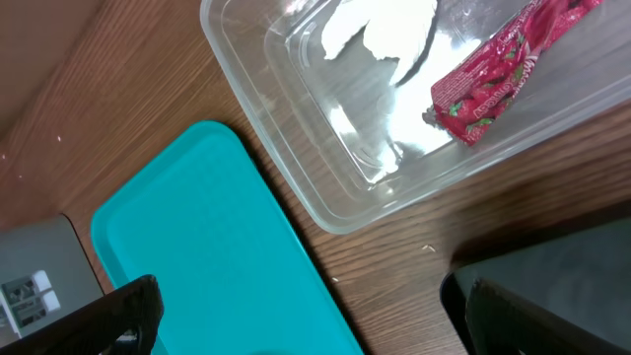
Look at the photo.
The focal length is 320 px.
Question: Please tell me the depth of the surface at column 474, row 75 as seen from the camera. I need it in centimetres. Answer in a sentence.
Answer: It's roughly 22.4 centimeters from the lens.

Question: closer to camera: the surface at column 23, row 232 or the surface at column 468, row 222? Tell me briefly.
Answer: The surface at column 468, row 222.

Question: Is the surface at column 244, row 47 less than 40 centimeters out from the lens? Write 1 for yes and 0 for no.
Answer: 1

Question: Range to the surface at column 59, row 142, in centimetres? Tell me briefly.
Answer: Roughly 47.3 centimeters.

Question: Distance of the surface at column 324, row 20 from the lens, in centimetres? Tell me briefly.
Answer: Maybe 28.3 centimeters.

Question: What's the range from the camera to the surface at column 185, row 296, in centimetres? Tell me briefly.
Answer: Close to 41.2 centimeters.

